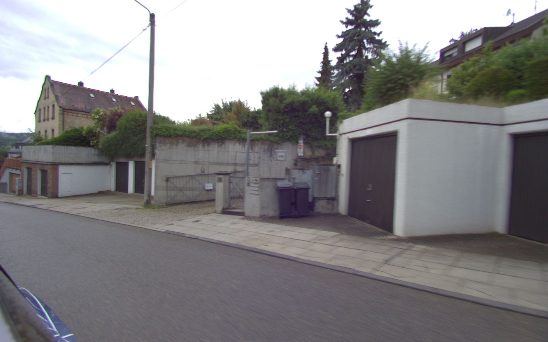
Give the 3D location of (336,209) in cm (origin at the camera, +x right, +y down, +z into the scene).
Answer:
(209, 122, 895)

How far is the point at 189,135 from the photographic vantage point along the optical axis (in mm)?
12242

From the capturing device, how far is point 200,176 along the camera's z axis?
12.4 metres

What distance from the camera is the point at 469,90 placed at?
9530 millimetres

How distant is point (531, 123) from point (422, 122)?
2.12 m

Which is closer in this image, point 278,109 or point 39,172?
point 278,109

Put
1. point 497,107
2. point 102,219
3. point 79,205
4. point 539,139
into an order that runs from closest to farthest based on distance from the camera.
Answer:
point 539,139
point 497,107
point 102,219
point 79,205

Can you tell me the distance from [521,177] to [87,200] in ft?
63.5

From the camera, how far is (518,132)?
20.0 ft

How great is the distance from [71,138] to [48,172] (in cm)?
887

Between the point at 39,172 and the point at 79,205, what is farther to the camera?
the point at 39,172

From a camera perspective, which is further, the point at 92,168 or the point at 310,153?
the point at 92,168

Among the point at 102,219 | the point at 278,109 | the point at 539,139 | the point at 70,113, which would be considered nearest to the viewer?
the point at 539,139

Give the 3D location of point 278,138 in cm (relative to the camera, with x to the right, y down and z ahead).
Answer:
(43, -139, 1293)

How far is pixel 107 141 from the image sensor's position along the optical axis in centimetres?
2190

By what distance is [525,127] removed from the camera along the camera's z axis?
19.1ft

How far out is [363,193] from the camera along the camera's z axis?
25.6 feet

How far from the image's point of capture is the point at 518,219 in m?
6.06

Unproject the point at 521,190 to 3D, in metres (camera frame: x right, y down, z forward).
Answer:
(5.32, 0.42, 6.02)

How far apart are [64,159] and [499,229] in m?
25.2

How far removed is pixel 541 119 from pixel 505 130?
0.74m

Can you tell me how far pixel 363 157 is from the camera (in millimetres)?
7868

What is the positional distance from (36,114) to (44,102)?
3.86m
